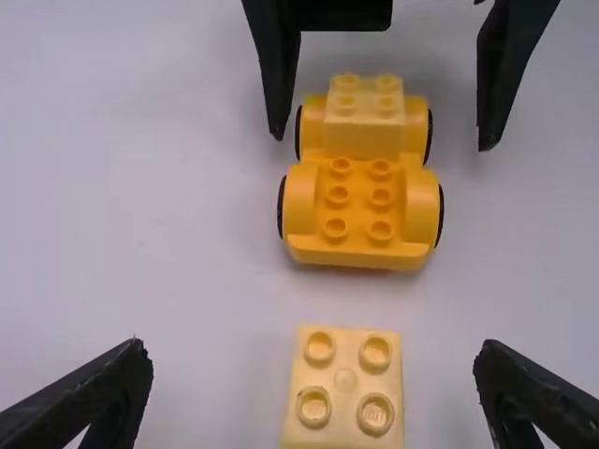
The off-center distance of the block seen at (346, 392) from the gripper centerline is 1 centimetre right.
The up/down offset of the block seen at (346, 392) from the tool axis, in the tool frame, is 1 centimetre down.
